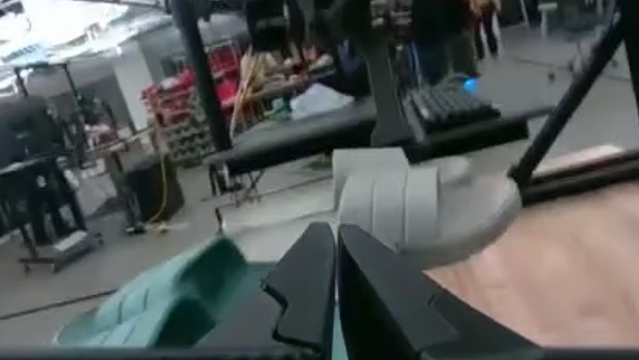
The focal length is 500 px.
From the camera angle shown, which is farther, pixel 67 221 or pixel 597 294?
pixel 67 221

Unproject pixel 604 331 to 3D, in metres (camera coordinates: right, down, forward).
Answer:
(0.251, 0.133, 0.465)

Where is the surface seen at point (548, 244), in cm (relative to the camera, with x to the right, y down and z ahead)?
(27.3, 7.7, 62.4)

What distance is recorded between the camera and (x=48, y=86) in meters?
4.315

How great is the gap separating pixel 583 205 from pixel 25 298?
10.825 feet

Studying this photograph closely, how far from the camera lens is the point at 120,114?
4.555 meters

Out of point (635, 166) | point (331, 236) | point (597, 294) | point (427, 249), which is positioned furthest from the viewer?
point (635, 166)

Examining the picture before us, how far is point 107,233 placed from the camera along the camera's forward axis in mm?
3746

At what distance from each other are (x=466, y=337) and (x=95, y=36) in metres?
4.941

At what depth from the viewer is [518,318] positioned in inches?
20.26

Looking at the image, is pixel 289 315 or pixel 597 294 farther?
pixel 597 294

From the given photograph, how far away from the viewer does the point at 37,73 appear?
4278 mm

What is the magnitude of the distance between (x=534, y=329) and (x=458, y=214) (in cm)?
18.5

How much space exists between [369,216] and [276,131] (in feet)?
2.801

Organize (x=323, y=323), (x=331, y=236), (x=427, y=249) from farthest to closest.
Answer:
(x=427, y=249), (x=331, y=236), (x=323, y=323)

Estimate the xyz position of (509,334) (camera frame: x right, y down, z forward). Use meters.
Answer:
(0.023, 0.019, 0.064)

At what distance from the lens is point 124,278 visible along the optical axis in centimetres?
290.8

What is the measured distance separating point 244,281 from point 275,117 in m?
0.962

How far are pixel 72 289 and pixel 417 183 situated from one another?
3119mm

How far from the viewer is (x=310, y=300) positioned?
0.071m

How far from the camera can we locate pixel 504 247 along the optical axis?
64.4cm

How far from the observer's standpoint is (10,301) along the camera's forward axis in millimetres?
3071

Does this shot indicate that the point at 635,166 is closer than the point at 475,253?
No
